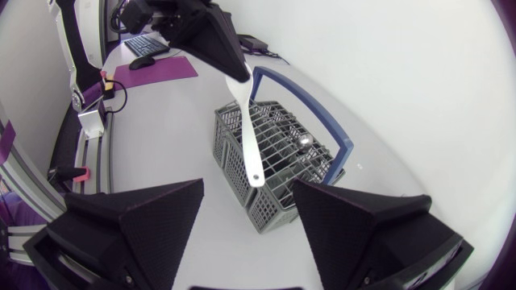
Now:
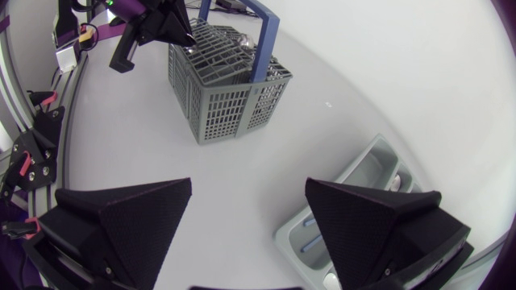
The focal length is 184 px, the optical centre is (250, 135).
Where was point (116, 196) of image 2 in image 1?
on the gripper
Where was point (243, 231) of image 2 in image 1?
out of view
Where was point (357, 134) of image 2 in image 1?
[384, 193]
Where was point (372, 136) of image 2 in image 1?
[396, 192]
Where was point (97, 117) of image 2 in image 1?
hidden
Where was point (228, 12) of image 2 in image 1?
[251, 53]
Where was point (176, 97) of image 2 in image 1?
[228, 180]
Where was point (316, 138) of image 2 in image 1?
hidden
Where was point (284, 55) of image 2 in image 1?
hidden
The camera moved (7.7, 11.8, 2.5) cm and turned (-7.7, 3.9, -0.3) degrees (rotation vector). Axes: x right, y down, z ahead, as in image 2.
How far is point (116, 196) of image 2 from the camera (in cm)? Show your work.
In image 1: it moves with the camera, so can't triangulate
Estimated depth ~ 4.6 cm
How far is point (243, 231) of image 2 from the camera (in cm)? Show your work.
In image 1: out of view, so can't triangulate
Estimated depth ~ 22.0 cm
